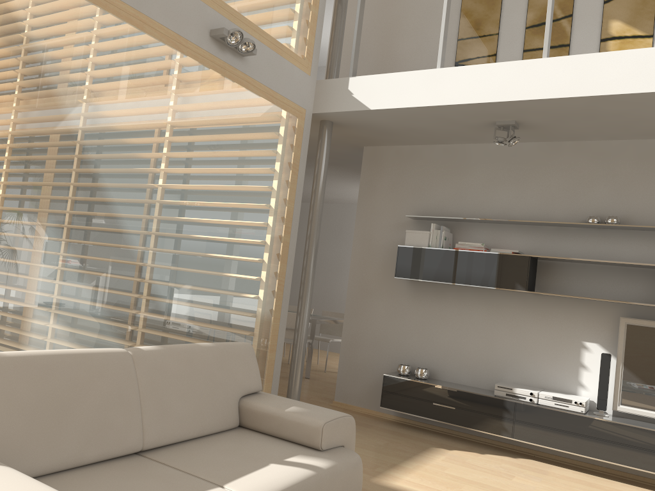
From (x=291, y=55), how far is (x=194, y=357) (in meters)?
2.86

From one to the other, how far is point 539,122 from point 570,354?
76.0 inches

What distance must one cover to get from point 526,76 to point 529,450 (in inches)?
120

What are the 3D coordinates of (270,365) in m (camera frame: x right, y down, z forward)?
(-0.48, 1.00, 4.73)

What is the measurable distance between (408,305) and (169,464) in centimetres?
351

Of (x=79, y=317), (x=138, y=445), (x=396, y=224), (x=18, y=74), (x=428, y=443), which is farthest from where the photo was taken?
(x=396, y=224)

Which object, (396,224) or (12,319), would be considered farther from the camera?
(396,224)

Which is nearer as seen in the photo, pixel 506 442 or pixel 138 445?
pixel 138 445

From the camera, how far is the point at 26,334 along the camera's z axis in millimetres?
2912

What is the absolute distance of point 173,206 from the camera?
3.71 meters

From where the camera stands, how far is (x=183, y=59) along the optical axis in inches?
145

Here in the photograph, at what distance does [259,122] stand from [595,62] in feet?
7.95

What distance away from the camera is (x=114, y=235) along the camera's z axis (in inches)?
131

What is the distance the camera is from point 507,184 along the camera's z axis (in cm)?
516

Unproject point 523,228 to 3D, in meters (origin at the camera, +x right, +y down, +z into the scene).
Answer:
(1.74, -0.15, 5.04)

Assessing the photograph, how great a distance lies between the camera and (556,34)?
5.08 meters

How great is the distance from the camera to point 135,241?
11.4ft

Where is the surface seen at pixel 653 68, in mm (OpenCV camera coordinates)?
(2105, -1147, 3664)

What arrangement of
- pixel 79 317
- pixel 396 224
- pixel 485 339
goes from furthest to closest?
pixel 396 224
pixel 485 339
pixel 79 317

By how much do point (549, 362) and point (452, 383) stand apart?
0.86 meters

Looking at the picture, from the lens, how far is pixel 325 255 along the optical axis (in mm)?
10521

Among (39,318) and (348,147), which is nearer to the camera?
(39,318)

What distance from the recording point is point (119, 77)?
328cm
